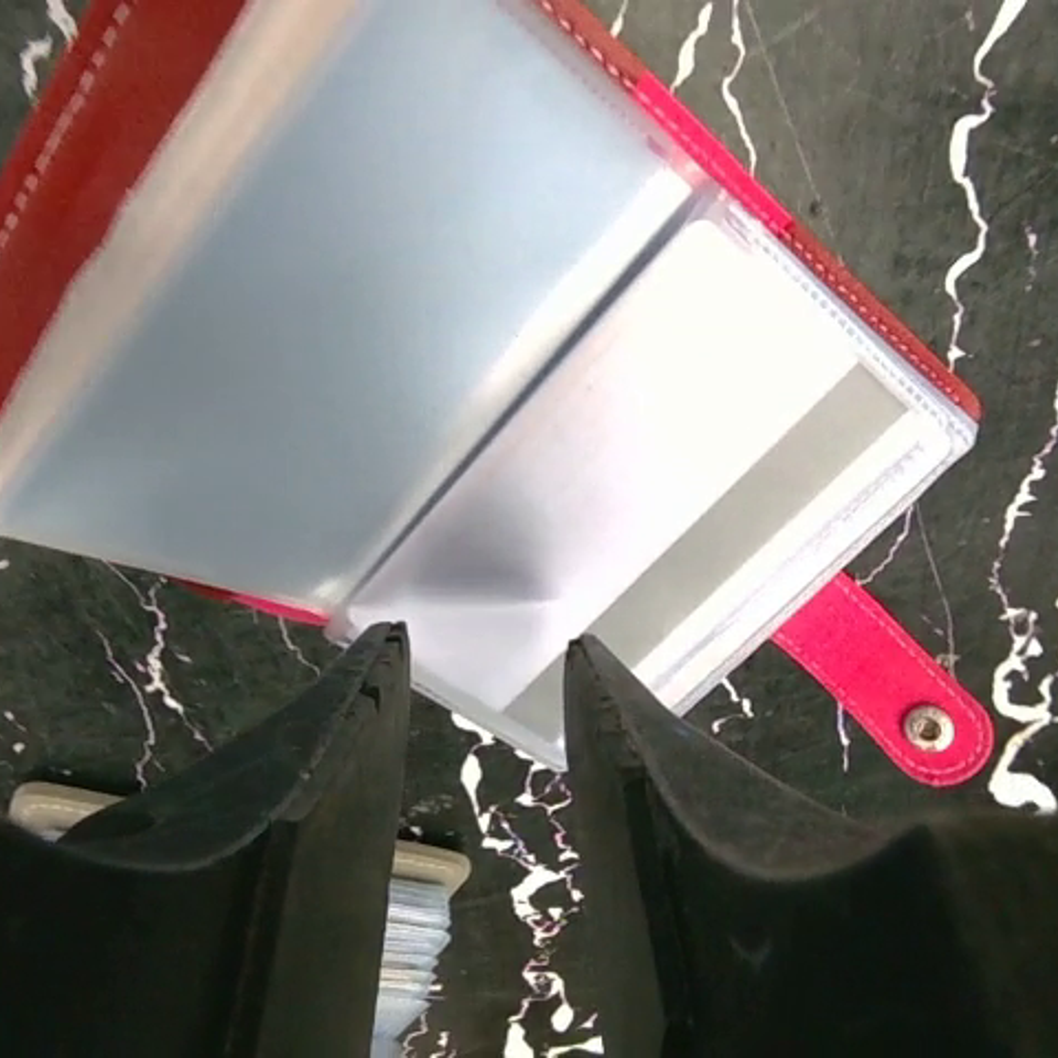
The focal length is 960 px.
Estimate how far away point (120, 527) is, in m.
0.135
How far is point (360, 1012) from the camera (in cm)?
11.3
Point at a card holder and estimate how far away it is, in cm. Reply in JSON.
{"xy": [223, 446], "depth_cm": 13.1}
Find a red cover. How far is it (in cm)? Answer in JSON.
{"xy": [146, 45], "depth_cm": 11.0}
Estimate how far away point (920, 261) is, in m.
0.165
